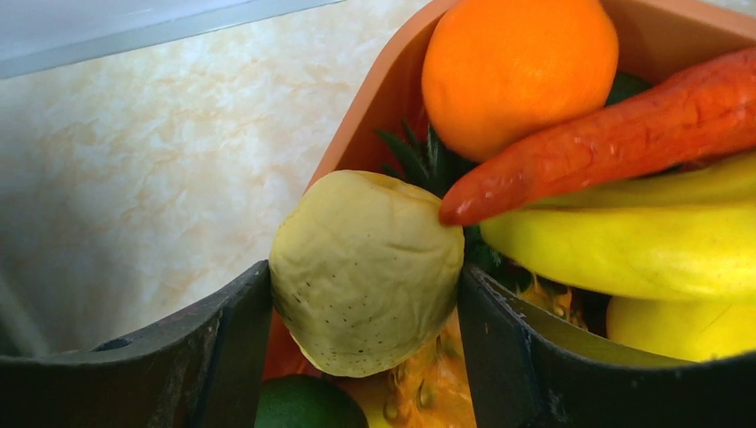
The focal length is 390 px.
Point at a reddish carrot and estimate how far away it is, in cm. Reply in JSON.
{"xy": [606, 143], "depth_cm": 12.5}
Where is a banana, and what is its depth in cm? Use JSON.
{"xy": [624, 241], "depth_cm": 12.4}
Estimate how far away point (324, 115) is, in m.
0.355
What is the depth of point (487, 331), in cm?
11.1
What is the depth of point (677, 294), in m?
0.120
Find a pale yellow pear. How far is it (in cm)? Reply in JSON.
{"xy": [357, 232], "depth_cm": 11.8}
